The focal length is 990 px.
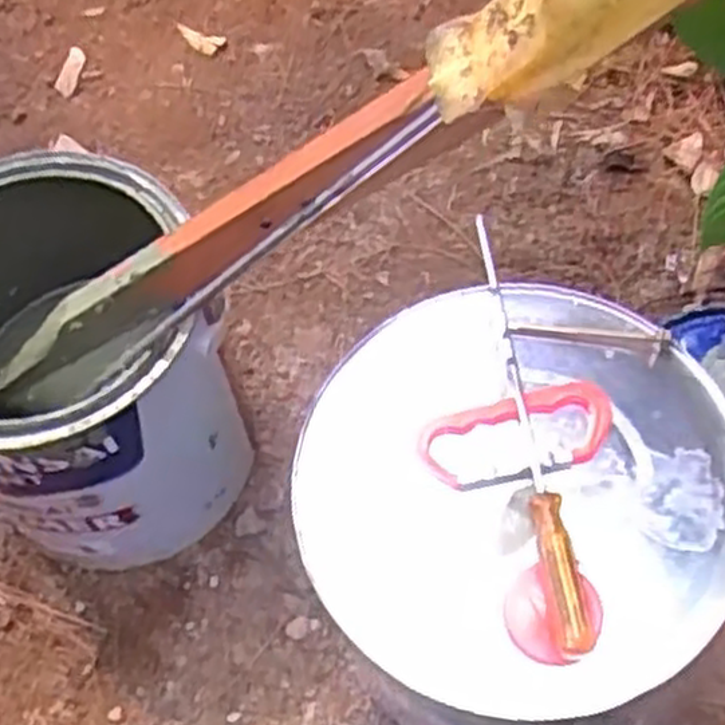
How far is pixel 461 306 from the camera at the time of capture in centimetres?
46.2

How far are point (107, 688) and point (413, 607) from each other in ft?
0.887

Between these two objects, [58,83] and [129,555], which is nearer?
[129,555]

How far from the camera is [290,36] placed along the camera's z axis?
81.2cm

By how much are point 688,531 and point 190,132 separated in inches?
20.61

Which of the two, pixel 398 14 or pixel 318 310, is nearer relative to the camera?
pixel 318 310

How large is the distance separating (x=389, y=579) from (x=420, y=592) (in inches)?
0.53

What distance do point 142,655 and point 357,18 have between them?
0.538 m

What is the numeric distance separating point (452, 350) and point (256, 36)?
0.474m

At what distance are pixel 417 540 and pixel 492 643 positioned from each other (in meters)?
0.050

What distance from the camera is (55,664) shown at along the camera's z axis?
598 millimetres

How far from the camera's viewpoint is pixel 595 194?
2.356 feet

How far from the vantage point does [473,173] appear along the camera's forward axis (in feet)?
2.438

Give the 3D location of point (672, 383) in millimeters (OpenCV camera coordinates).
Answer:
(137, 9, 435)

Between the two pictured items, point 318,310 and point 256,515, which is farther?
point 318,310

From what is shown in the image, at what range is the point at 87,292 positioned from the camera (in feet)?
1.589

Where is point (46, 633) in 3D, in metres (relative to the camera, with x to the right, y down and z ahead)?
(-0.188, 0.161, 0.605)

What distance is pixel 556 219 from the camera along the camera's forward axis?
0.717 metres

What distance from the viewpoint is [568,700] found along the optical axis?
374mm

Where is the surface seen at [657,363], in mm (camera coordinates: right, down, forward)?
(132, 0, 442)

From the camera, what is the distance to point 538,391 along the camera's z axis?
0.435 m

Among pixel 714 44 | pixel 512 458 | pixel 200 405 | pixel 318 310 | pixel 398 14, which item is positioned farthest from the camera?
pixel 398 14

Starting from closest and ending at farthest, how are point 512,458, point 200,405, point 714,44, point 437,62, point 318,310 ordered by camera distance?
point 437,62 < point 512,458 < point 200,405 < point 714,44 < point 318,310
